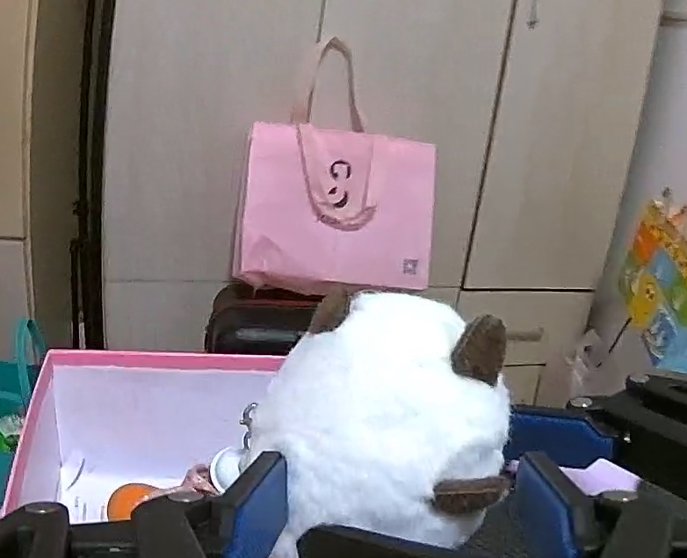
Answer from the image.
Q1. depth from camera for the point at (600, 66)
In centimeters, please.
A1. 120.0 cm

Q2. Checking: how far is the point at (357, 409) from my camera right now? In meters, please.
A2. 0.151 m

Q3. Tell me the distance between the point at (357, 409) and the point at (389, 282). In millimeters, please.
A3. 935 mm

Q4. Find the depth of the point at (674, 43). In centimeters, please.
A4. 120.1 cm

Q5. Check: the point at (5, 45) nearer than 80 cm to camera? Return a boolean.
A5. false

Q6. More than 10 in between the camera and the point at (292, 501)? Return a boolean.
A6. false

